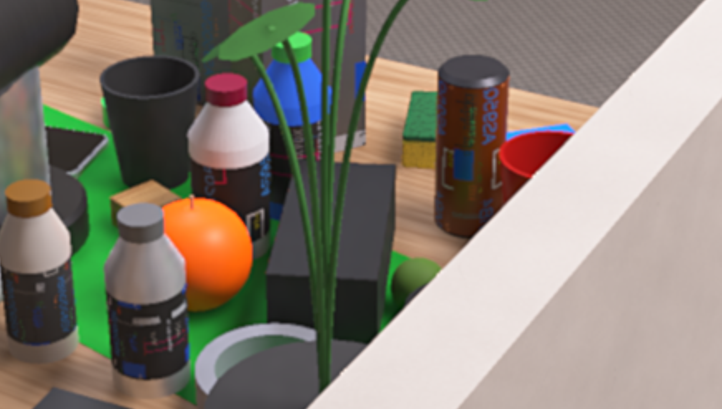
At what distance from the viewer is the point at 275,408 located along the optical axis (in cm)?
92.1

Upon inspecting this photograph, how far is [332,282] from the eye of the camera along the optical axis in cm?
88.0

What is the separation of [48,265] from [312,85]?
268 millimetres

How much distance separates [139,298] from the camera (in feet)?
3.557

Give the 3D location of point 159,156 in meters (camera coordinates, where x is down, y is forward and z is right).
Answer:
(-0.038, 1.346, -0.160)

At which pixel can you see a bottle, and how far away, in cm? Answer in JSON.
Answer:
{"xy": [37, 277], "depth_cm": 112.3}

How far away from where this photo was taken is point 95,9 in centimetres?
169.6

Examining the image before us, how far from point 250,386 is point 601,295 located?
63.3 centimetres

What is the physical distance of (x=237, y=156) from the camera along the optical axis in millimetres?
1228

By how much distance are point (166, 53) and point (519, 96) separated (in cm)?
31.5

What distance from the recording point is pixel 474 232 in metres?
1.299

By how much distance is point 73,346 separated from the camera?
3.835 ft

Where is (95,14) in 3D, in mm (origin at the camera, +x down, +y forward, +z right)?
(-191, 1685, -266)

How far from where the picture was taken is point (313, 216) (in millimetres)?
856

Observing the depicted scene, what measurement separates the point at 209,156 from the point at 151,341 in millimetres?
181
